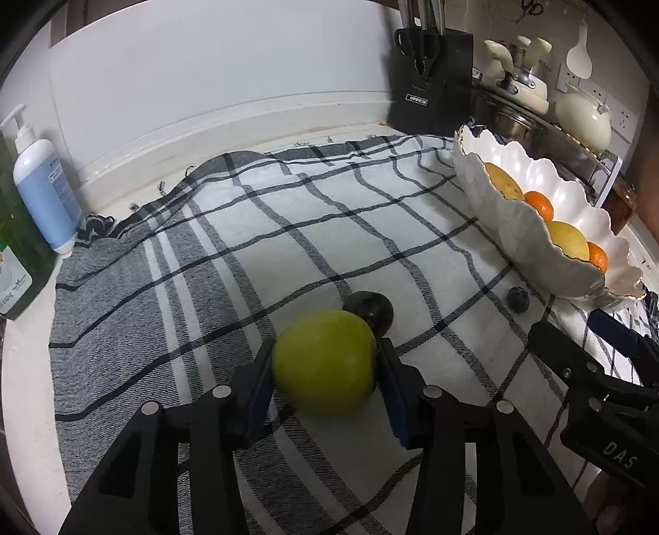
depth from camera for the black knife block at column 433, row 81
No need to be exact.
29 centimeters

Say the depth of the dark plum at column 370, row 310. No need to be exact.
13 centimeters

Which sits in front relative to the camera, the green apple at column 325, row 366 or the small dark fruit at column 518, row 298?
the green apple

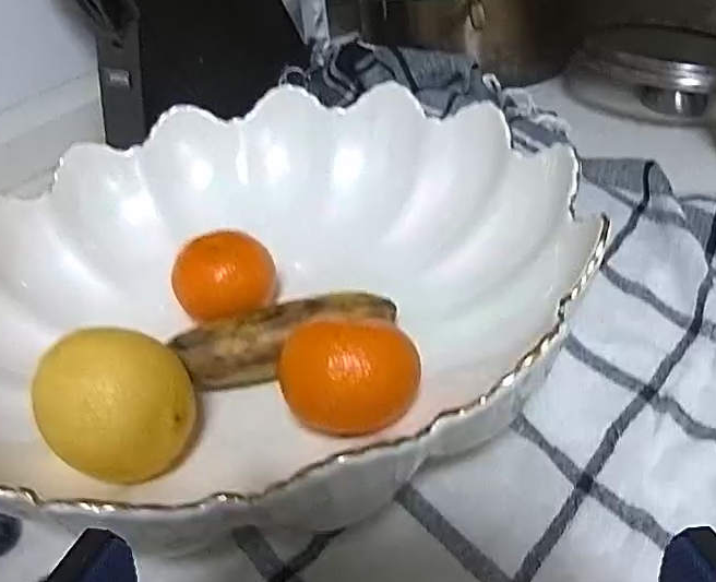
depth from camera for the surface at column 476, row 119
No need to be exact.
32 centimeters

Say the depth of the surface at column 245, row 507. No need to be exact.
16 centimeters

Which sits in front relative to the camera, the surface at column 449, row 535 or the surface at column 667, row 311?
the surface at column 449, row 535

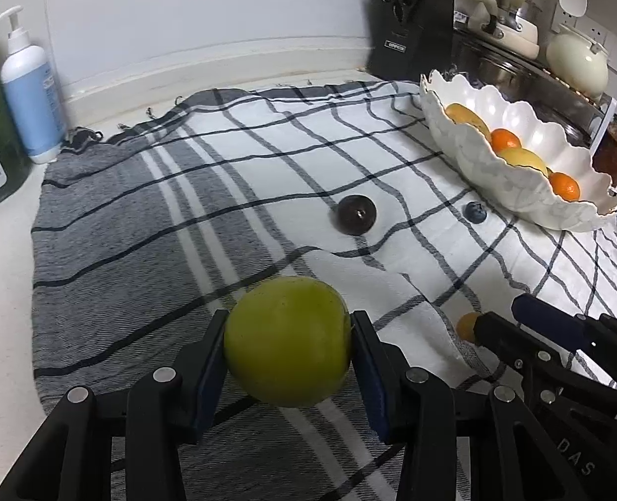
depth from camera for the surface at column 274, row 118
No need to be exact.
31 centimeters

Say the depth of the surface at column 171, row 271. No need to be exact.
18 centimeters

Which sits in front relative to the camera, the green apple at column 287, row 340 or the black knife block at column 410, row 27?
the green apple

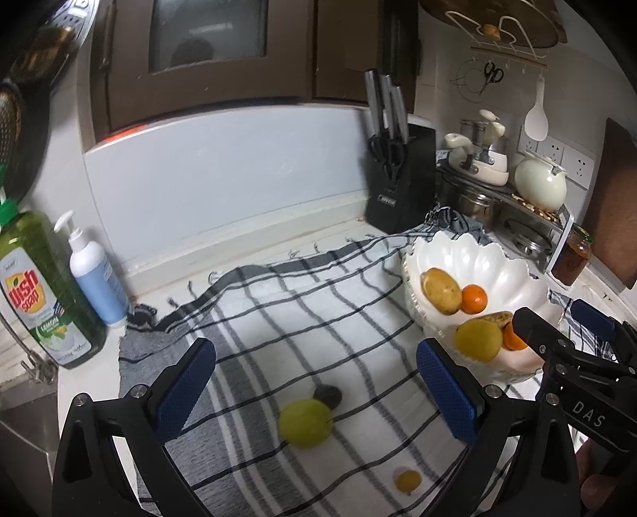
depth from camera for the striped cloth at column 278, row 310
No need to be exact.
33 centimeters

Say the depth of the green fruit at column 305, row 423. No need to be exact.
17 centimeters

Which sits in front relative to the camera, the surface at column 130, row 185 or the surface at column 238, row 403?
the surface at column 238, row 403

